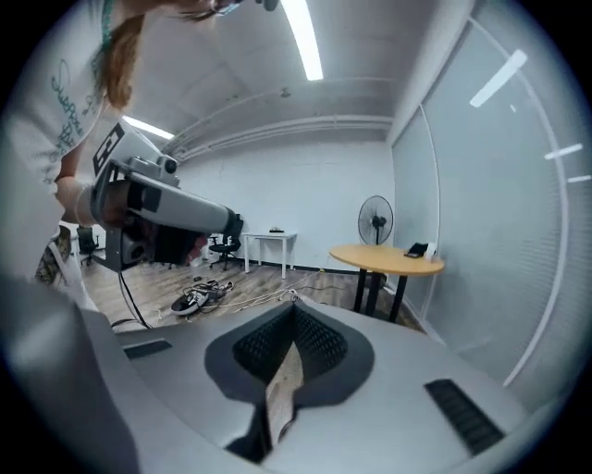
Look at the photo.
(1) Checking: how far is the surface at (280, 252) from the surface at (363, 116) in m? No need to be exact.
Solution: A string stretched from the surface at (280, 252) to the surface at (363, 116) would measure 2.9 metres.
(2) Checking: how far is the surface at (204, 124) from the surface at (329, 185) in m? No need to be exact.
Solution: A string stretched from the surface at (204, 124) to the surface at (329, 185) would measure 3.3 metres.
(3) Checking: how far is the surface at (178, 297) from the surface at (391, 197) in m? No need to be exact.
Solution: A string stretched from the surface at (178, 297) to the surface at (391, 197) would measure 3.6 metres.
